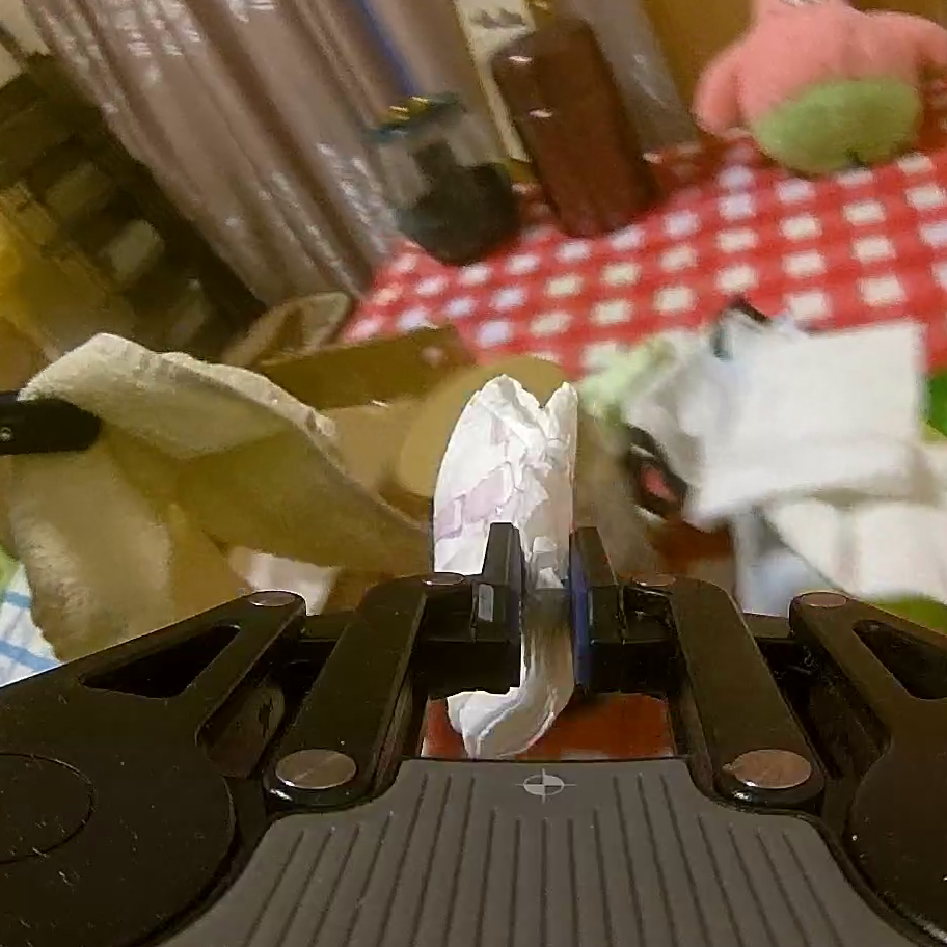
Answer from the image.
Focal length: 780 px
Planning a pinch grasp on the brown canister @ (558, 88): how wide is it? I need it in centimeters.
About 10.1 centimeters.
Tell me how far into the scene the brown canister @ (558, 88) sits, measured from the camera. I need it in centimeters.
About 68.1 centimeters.
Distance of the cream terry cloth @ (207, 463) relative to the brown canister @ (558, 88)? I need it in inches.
About 20.5 inches.
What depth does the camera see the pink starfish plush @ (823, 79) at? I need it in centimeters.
About 59.3 centimeters.
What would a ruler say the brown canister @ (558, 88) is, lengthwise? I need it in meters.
About 0.207 meters.
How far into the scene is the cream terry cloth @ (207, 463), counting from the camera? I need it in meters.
About 0.266 meters.
